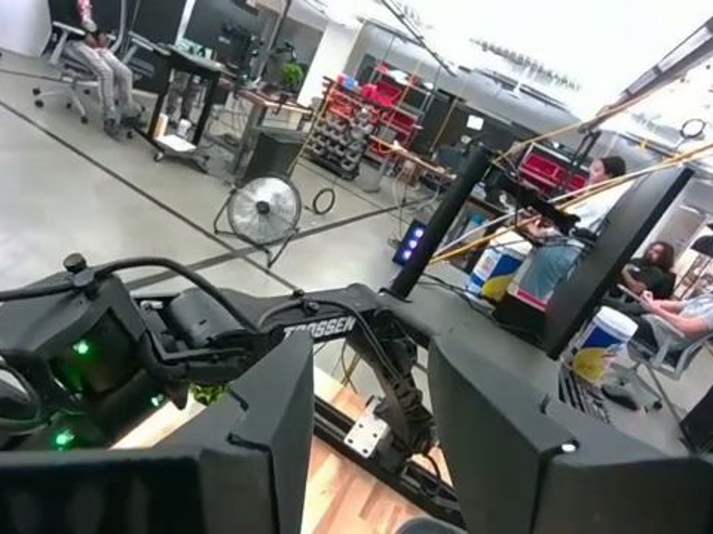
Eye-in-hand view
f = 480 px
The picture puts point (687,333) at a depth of 3.5 m.
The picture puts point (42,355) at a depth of 0.3 m.
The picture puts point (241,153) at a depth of 4.9 m.
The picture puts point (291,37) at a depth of 4.8 m.
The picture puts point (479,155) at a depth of 1.0 m.
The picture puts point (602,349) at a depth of 1.4 m.
